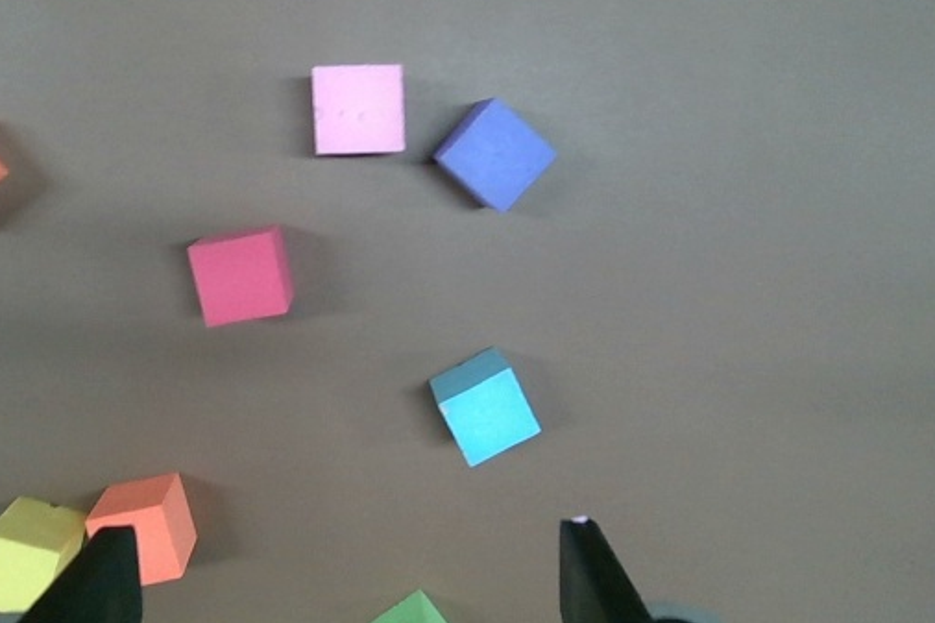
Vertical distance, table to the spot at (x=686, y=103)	0.000 m.
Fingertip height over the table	0.413 m.
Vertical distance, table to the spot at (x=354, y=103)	0.057 m.
